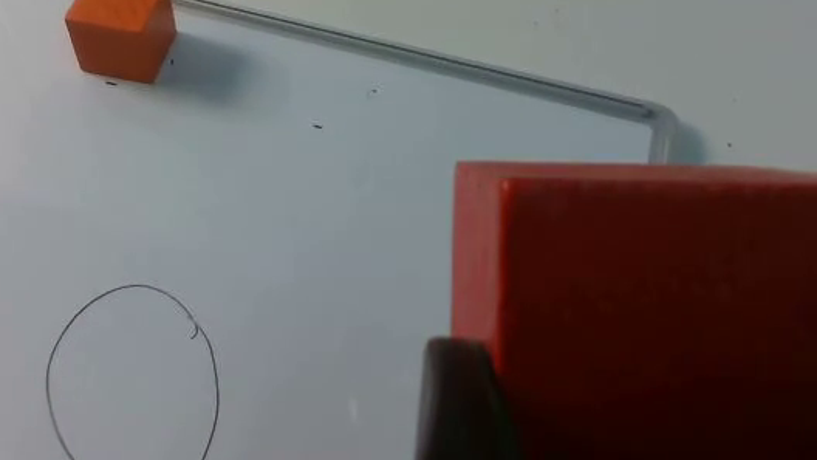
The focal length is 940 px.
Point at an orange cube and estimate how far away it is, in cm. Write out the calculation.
Pixel: (121, 16)
Opposite edges: (67, 14), (175, 34)
Apparent span = sqrt((175 - 67)^2 + (34 - 14)^2) = 110 px
True span ≈ 7.4 cm
Depth = focal length * true span / apparent span = 940 * 7.4 / 110 = 63.2 cm
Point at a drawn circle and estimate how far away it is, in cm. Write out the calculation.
Pixel: (130, 364)
Opposite edges: (47, 391), (218, 391)
Apparent span = 218 - 47 = 171 px
True span ≈ 9.0 cm
Depth = focal length * true span / apparent span = 940 * 9.0 / 171 = 49.5 cm
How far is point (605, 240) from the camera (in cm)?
10.3
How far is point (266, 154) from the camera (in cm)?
58.3
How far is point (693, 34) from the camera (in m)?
0.65
